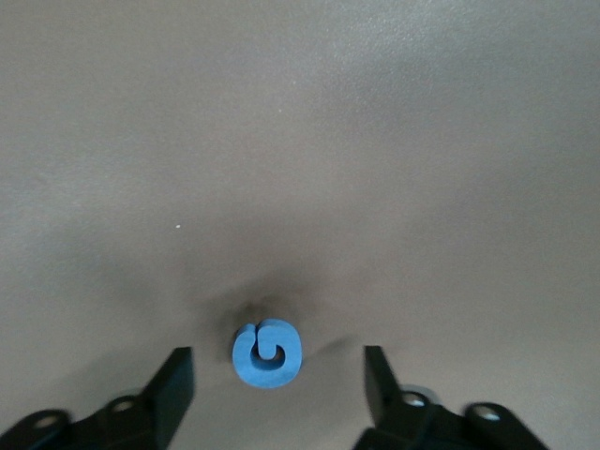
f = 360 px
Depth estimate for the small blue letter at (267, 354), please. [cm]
16.3 cm

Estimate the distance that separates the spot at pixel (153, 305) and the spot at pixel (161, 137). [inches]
2.9 in

